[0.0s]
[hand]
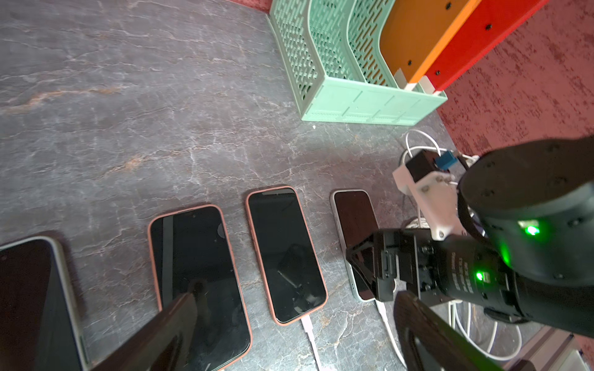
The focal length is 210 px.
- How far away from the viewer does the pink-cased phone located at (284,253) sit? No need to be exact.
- roughly 26 cm
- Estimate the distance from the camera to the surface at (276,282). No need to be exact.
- roughly 25 cm
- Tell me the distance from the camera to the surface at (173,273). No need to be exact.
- roughly 21 cm
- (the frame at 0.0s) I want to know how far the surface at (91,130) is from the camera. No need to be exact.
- roughly 24 cm
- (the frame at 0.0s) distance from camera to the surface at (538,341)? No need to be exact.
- roughly 39 cm
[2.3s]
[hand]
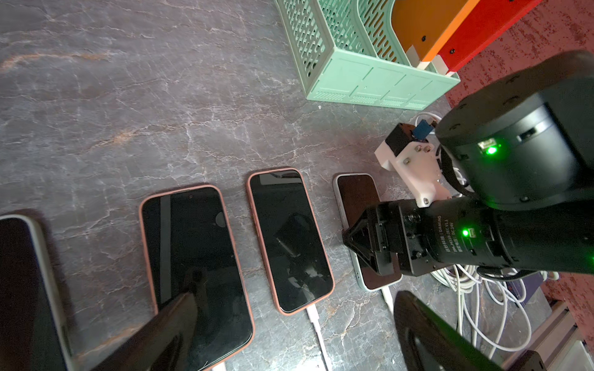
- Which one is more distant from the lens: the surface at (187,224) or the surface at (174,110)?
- the surface at (174,110)
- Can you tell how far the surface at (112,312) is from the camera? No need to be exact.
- roughly 17 cm
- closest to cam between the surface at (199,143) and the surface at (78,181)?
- the surface at (78,181)
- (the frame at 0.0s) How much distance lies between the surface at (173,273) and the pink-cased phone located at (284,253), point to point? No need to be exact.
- roughly 12 cm
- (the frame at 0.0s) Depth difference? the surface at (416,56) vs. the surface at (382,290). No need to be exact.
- roughly 15 cm
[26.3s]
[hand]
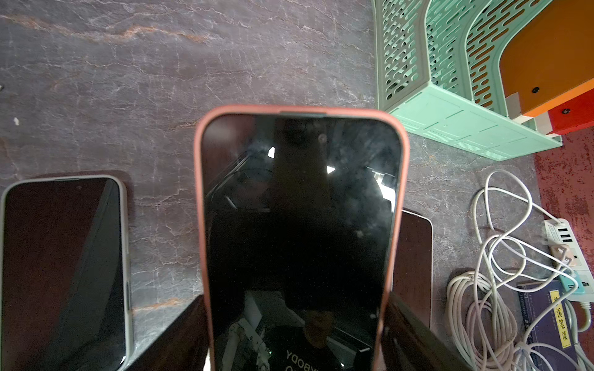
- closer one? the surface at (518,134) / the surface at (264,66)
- the surface at (264,66)
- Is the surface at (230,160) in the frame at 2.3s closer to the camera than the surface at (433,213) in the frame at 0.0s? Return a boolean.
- false
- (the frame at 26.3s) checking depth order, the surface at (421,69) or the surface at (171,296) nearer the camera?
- the surface at (171,296)
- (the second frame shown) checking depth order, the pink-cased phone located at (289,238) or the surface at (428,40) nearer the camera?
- the pink-cased phone located at (289,238)
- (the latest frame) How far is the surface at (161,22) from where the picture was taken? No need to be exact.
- roughly 24 cm
